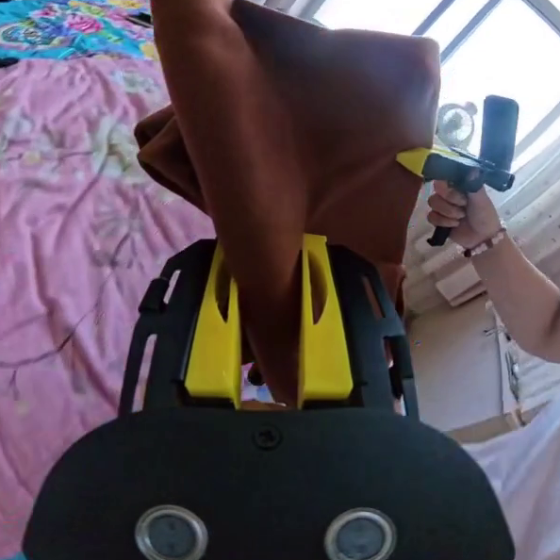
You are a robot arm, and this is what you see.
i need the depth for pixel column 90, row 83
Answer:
41.2 centimeters.
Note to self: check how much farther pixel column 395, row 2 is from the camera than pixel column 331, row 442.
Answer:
101.5 centimeters.
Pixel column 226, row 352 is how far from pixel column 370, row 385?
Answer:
4.0 centimeters.
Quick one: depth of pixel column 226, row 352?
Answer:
7.4 centimeters.
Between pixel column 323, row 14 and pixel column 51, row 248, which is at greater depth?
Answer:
Pixel column 323, row 14.
